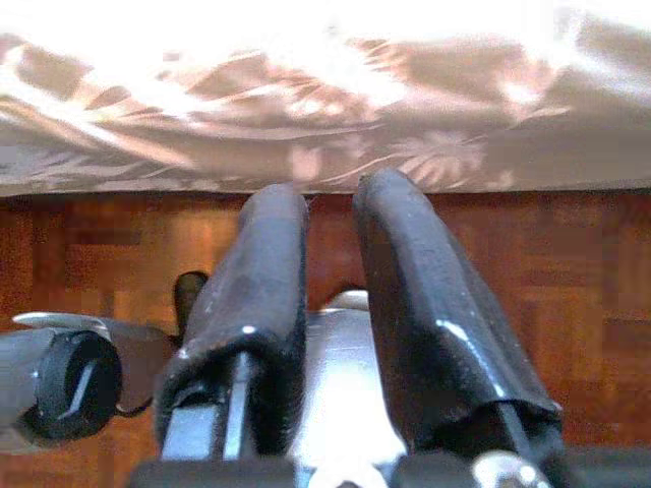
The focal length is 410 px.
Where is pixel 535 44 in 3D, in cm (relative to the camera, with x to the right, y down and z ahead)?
(15.1, -13.8, 28.4)

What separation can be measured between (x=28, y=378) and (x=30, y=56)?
230 millimetres

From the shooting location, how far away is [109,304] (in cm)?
73.5

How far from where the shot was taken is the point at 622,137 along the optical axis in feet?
1.144

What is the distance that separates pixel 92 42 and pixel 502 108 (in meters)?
0.307

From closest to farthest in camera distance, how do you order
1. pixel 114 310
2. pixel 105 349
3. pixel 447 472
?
pixel 447 472
pixel 105 349
pixel 114 310

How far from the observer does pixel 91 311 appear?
73.8cm

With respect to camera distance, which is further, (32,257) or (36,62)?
(32,257)

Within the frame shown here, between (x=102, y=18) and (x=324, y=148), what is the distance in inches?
7.50

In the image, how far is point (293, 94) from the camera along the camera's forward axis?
0.304m

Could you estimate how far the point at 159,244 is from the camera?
727 mm

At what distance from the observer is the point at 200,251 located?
0.724 meters

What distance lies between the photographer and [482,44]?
28.5 centimetres

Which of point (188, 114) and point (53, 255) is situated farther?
point (53, 255)

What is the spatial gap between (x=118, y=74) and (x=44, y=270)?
0.604 meters

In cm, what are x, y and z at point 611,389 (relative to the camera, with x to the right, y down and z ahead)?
(52.0, 27.0, 72.2)

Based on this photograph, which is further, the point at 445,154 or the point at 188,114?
the point at 445,154

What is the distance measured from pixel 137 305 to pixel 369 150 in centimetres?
55.8

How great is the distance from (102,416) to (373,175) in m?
0.347

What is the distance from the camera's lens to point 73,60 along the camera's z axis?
0.937 ft

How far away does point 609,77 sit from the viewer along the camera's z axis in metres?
0.299

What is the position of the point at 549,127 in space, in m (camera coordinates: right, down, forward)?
(0.191, -0.094, 0.338)

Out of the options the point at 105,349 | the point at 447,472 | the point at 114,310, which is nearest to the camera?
the point at 447,472
